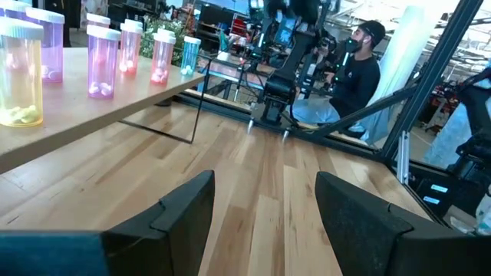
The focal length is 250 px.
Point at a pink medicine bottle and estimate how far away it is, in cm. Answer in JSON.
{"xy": [164, 39], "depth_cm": 30.8}
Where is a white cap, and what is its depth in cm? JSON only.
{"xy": [41, 14], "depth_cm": 21.0}
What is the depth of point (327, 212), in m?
0.09
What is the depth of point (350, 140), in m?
0.78
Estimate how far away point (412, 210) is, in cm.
51.4
